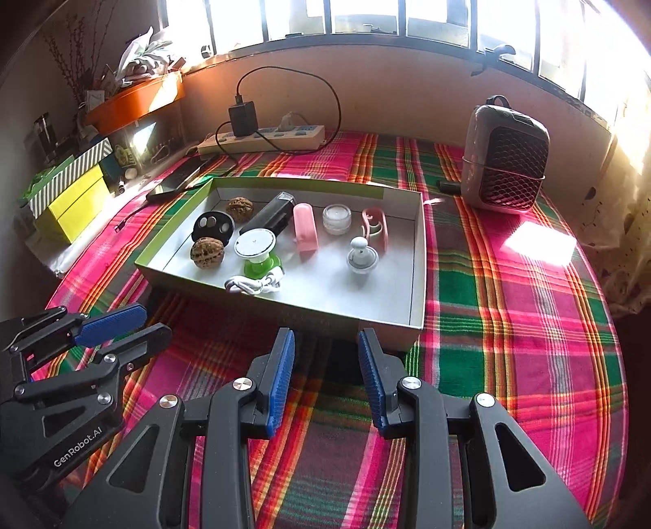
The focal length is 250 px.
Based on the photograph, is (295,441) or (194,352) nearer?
(295,441)

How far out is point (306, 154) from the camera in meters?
0.378

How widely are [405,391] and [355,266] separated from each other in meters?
0.130

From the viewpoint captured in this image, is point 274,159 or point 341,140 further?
point 341,140

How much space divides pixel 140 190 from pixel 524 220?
644 mm

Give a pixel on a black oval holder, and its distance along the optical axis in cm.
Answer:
(212, 226), 22.6 cm

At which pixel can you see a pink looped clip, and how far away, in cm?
(376, 227), 22.0 cm

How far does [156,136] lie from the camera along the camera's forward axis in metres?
0.426

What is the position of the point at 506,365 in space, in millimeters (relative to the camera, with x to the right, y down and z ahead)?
(136, 68, 140)

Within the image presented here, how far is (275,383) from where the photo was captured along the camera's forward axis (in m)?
0.080

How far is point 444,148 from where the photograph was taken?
402 mm

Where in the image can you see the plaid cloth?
(509, 293)

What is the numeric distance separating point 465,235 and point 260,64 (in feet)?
1.691

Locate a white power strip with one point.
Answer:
(298,140)

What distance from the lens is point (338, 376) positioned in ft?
0.496

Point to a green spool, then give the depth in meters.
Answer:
(257, 252), 0.180 meters

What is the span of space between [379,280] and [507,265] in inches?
5.54

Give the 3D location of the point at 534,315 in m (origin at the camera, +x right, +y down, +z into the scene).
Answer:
(0.188, 0.038, 0.163)

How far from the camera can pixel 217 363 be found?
159 mm

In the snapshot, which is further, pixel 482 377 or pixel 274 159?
pixel 274 159

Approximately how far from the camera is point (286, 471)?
112 mm

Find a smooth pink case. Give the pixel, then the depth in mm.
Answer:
(306, 231), 209 mm

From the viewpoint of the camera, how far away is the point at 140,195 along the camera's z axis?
0.353 metres
